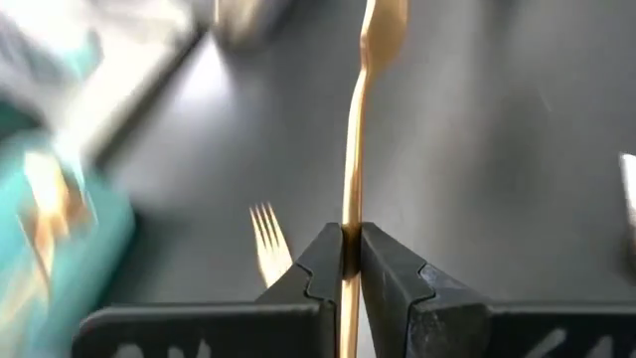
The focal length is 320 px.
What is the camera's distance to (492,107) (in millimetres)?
288

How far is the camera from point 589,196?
230mm

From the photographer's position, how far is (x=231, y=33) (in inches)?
18.04

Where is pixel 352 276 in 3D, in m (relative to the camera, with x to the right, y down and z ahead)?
(0.009, 0.029, 0.097)

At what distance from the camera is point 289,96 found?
14.91 inches

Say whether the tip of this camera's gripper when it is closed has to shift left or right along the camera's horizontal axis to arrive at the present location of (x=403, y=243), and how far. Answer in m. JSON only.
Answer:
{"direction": "right", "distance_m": 0.056}

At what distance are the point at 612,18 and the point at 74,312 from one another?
0.583m

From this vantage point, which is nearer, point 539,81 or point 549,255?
point 549,255

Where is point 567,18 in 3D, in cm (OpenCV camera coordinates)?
(23.7, -15.7, 30.6)

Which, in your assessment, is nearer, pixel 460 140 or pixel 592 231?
pixel 592 231

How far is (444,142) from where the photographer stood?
0.288 metres

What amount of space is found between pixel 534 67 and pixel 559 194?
0.129 metres

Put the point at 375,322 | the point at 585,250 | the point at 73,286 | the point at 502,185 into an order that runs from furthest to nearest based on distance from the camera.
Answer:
the point at 73,286 → the point at 502,185 → the point at 585,250 → the point at 375,322

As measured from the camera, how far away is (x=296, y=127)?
13.86 inches

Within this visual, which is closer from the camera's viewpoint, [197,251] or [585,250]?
[585,250]

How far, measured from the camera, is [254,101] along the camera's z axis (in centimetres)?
39.5

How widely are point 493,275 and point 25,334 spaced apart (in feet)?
1.284

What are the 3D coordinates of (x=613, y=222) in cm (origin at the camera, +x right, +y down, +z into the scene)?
(20.1, 2.7, 21.8)

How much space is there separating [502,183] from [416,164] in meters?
0.069

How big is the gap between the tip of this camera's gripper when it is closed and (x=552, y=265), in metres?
0.188

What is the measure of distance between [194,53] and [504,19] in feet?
1.369

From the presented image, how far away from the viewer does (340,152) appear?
31.9 centimetres

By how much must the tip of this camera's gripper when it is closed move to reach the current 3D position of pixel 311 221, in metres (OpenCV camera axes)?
(-0.019, 0.017, 0.184)

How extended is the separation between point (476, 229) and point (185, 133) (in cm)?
34.8

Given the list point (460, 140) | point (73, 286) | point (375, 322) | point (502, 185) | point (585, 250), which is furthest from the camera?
point (73, 286)

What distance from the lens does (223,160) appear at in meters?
0.365

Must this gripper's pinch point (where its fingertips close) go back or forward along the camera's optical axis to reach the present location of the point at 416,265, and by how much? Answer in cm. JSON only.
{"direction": "back", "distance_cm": 3.5}
